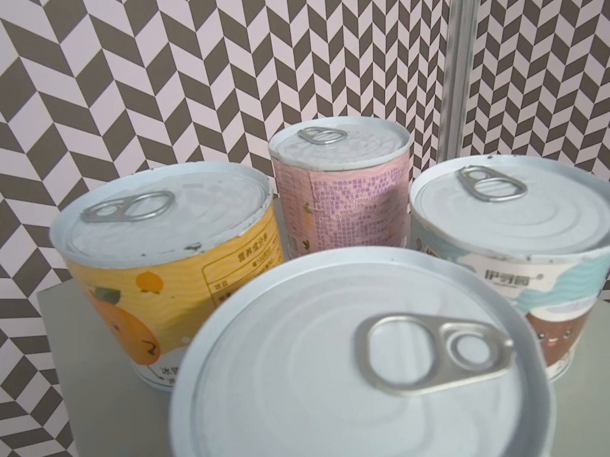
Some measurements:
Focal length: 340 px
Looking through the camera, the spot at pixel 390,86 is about 49.9 centimetres away.
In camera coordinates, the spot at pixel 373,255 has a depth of 10.0 centimetres.
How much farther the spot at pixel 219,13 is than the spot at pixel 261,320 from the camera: 25.3 centimetres.
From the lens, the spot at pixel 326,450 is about 5.9 centimetres away.
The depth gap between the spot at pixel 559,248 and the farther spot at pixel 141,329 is 3.3 centimetres.
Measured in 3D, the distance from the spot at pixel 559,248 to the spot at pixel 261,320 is 8.9 centimetres.
